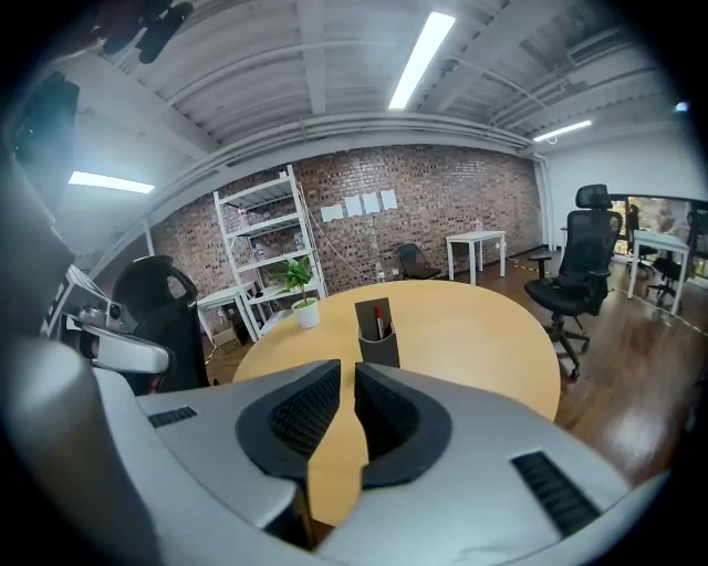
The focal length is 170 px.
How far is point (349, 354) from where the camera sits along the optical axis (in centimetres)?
44.6

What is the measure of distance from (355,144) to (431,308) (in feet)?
8.422

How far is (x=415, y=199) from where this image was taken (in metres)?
2.333

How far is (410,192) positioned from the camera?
90.68 inches

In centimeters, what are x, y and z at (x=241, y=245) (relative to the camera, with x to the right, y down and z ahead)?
(-165.9, -53.3, 220.7)

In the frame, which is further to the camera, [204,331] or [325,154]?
[204,331]

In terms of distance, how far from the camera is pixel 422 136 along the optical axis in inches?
80.94

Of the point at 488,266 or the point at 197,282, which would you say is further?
the point at 488,266

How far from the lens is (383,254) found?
245.2 cm

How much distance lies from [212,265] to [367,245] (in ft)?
8.138

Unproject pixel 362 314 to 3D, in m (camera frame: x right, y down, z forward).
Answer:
(0.023, 0.078, 0.388)

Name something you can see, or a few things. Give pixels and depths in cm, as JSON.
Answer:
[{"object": "red marker", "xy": [378, 322], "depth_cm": 37.6}]

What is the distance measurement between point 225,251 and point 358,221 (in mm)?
2102

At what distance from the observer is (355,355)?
1.434 feet

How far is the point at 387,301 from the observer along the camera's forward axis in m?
0.379

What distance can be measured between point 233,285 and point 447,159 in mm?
4105

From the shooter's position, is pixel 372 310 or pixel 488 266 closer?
pixel 372 310

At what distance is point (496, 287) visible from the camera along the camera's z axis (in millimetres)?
1945
